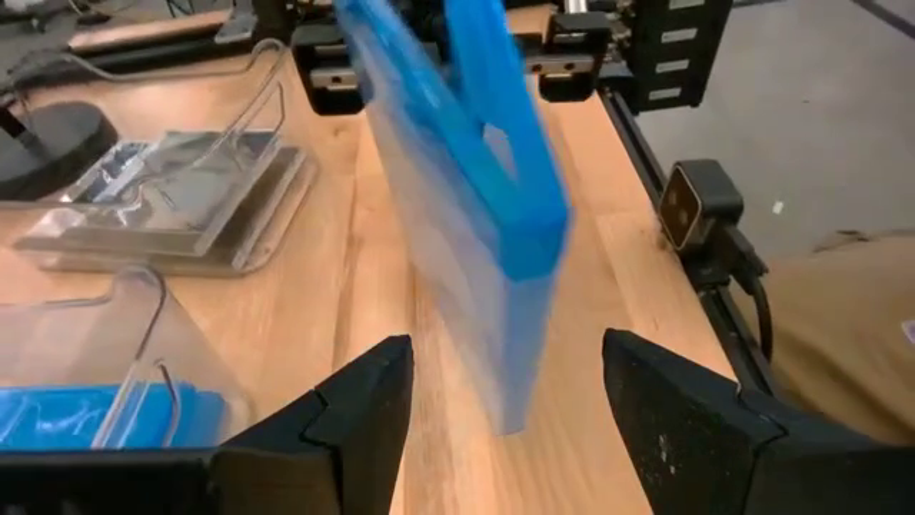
Q1. How far from the tips of my gripper is the case near (x=479, y=170)?
A1. 4.1cm

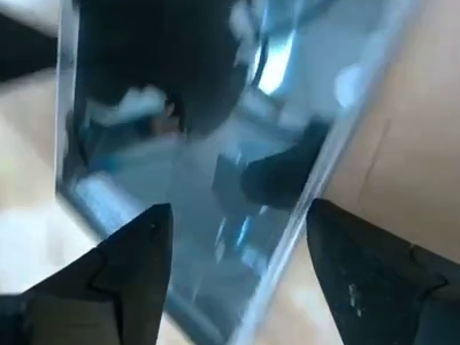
Q2. How far from the tips of my gripper is the case near (x=260, y=301)?
A2. 2.9cm

